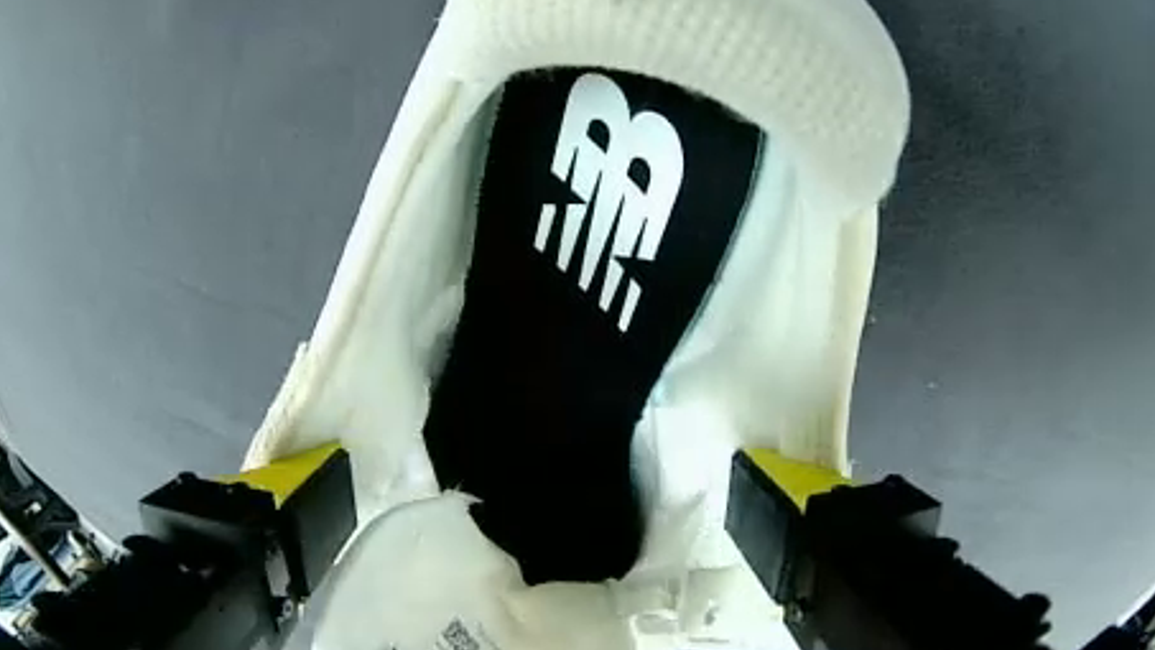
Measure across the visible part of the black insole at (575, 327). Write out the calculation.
Physical span ≈ 5.5 cm
Opposite edges: (466, 300), (671, 351)
Span in pixels = √((671 − 466)² + (351 − 300)²) = 211 px
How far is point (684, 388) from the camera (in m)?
0.125
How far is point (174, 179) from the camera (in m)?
0.185
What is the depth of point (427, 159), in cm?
8.9
